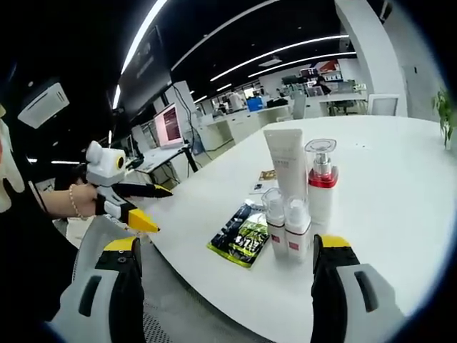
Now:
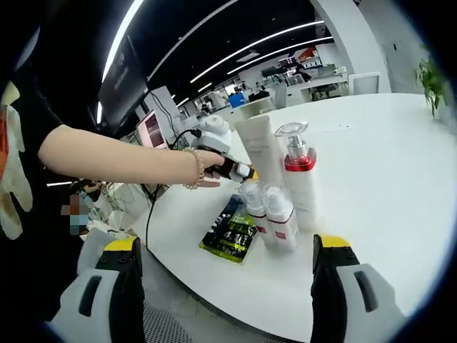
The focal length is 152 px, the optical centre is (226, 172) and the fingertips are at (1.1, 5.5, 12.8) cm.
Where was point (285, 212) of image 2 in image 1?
[303, 225]
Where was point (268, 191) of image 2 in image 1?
[292, 202]
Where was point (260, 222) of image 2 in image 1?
[277, 231]
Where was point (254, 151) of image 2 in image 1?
[281, 162]
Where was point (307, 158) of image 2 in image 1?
[330, 176]
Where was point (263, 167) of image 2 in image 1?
[288, 178]
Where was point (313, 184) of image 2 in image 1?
[332, 201]
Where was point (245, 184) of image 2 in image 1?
[269, 193]
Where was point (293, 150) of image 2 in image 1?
[319, 166]
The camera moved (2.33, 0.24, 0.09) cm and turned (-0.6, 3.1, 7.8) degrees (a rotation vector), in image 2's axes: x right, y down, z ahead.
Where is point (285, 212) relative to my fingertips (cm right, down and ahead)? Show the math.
In image 1: (303, 225)
Lens distortion: too large to triangulate
Depth ~ 15.7 cm
Right of the camera ~ 6.6 cm
Down from the camera ~ 4.5 cm
From the fingertips = (right, down, depth) - fingertips = (6.6, 4.5, 15.7) - (1.1, 5.5, 12.8) = (5.5, -1.0, 2.9) cm
Would closing now pinch that exact spot? no
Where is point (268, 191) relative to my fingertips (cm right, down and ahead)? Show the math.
In image 1: (292, 202)
Lens distortion: too large to triangulate
Depth ~ 16.0 cm
Right of the camera ~ 4.7 cm
Down from the camera ~ 2.1 cm
From the fingertips = (right, down, depth) - fingertips = (4.7, 2.1, 16.0) - (1.1, 5.5, 12.8) = (3.6, -3.4, 3.2) cm
Would closing now pinch that exact spot? no
